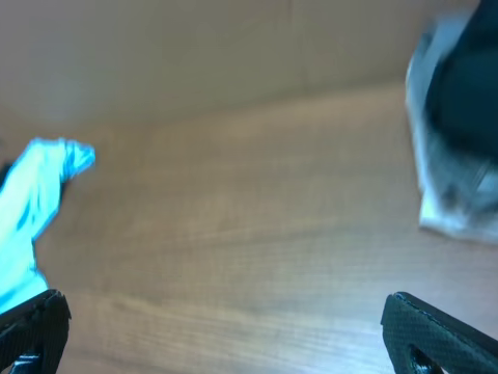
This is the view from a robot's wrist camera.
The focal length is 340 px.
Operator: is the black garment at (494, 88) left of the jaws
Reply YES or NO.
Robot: NO
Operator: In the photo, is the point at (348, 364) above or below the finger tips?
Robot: below
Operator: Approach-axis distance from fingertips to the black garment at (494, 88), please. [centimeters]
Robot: 22.3
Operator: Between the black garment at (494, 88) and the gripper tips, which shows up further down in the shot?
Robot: the gripper tips
